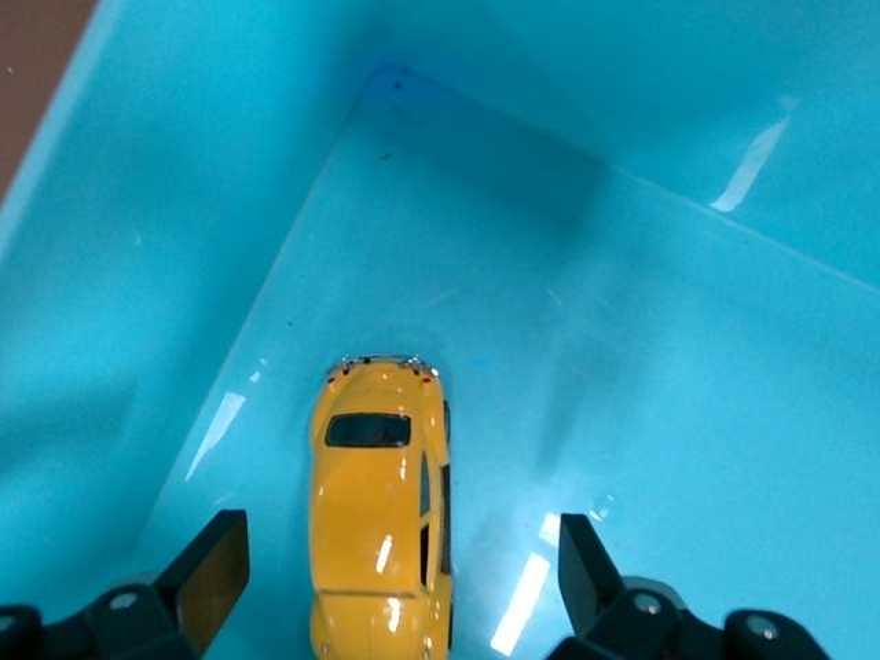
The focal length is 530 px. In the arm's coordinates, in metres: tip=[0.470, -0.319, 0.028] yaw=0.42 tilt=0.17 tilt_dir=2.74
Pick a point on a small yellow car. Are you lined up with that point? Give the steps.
Small yellow car: at (380, 560)
Spot straight below the gripper: (408, 525)
Error right in the image ≈ -0.009 m
Error up in the image ≈ -0.009 m
Image right, in the arm's axes = (cos(yaw), sin(yaw)) = (cos(0.42), sin(0.42)) = (0.913, 0.408)
Image up, in the arm's axes = (-sin(yaw), cos(yaw)) = (-0.408, 0.913)
Move = error right · image right + error up · image up = -0.009 · (0.913, 0.408) + (-0.009) · (-0.408, 0.913) = (-0.005, -0.012) m
Target = tip + move = (0.470, -0.319) + (-0.005, -0.012) = (0.465, -0.331) m
Distance to move = √((-0.005)² + (-0.012)²) = 0.013 m
Lined up (within 0.02 m)? 0.013 < 0.02, so yes
